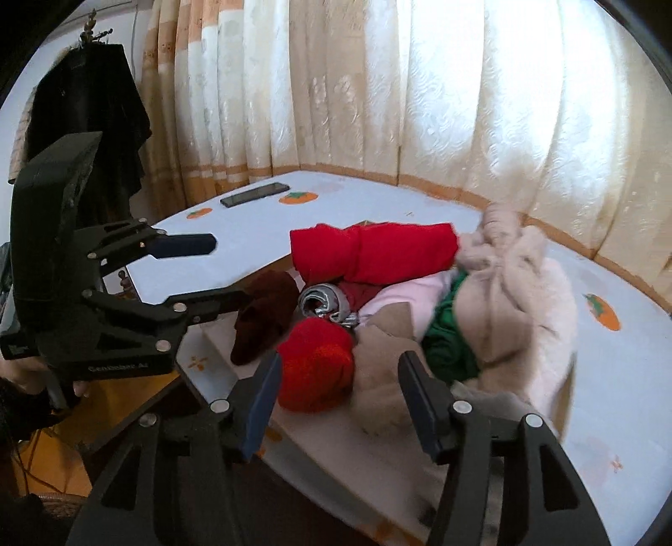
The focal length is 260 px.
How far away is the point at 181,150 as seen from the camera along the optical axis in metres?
1.045

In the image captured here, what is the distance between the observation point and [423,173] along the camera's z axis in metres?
0.527

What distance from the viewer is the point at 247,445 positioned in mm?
64

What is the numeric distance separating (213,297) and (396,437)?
5.87 inches

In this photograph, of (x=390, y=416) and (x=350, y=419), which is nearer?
(x=390, y=416)

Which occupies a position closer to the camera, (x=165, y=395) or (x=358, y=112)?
(x=165, y=395)

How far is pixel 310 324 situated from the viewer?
7.45 inches

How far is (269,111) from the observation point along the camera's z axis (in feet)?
2.092

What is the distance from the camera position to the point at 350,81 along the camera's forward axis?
470 millimetres

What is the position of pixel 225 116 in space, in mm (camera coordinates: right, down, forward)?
(-403, -609, 698)

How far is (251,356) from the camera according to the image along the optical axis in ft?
0.656

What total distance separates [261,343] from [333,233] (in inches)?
4.16

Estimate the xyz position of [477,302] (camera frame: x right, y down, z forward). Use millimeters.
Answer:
(95, 9, 159)

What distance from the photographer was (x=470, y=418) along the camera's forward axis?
0.066 meters

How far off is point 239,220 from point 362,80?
1.420 ft

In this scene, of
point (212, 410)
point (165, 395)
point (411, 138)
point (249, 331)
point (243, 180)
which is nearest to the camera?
point (212, 410)

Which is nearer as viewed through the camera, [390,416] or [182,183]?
[390,416]

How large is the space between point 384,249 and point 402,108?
44.6 cm

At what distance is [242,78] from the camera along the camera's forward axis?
56.9 cm

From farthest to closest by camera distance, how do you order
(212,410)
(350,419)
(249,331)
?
(249,331) > (350,419) > (212,410)

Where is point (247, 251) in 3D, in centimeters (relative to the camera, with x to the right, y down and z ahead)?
(-13.0, -5.4, 34.8)

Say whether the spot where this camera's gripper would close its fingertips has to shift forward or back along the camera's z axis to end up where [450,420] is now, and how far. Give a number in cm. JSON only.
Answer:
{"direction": "back", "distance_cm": 5.9}

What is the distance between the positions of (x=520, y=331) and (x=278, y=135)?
0.811 metres

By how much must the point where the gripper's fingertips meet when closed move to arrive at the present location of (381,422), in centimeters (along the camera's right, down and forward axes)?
(2.3, 4.0, 0.4)

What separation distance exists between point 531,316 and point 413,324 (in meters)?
0.085

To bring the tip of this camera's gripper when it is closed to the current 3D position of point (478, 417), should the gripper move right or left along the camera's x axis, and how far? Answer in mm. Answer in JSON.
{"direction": "right", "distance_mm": 43}

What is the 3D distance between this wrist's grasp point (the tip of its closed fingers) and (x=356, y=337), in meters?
0.060
